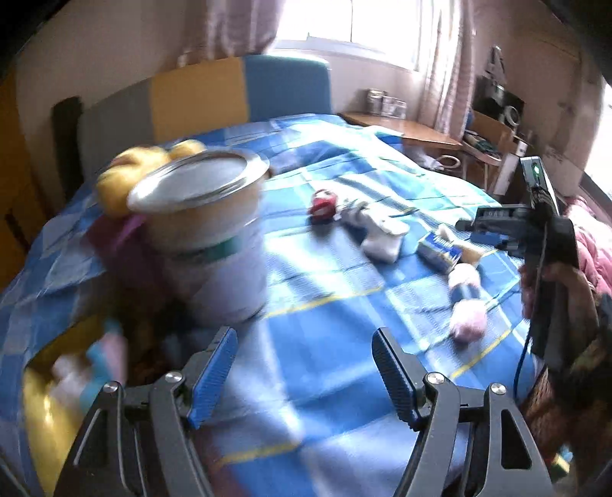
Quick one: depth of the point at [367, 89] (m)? 1.077
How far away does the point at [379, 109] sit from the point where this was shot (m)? 1.124
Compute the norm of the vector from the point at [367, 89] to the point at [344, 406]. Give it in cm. 153.0
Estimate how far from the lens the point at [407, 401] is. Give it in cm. 6.7
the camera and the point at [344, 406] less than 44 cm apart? yes
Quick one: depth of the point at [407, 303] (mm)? 291
